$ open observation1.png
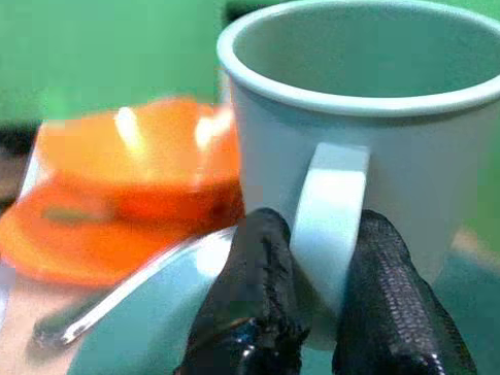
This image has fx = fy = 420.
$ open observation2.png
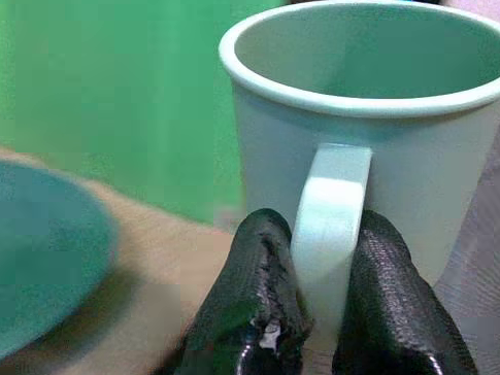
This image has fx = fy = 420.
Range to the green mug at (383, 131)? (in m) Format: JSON {"value_m": 0.083}
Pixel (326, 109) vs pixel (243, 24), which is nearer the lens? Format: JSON {"value": "pixel (326, 109)"}
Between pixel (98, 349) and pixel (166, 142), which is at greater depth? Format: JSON {"value": "pixel (166, 142)"}
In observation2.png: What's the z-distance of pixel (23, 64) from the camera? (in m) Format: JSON {"value_m": 0.391}
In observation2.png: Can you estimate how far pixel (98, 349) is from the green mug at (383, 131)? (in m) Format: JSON {"value_m": 0.214}
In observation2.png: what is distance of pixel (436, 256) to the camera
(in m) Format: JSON {"value_m": 0.124}
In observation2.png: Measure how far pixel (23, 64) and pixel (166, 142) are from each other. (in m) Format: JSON {"value_m": 0.157}
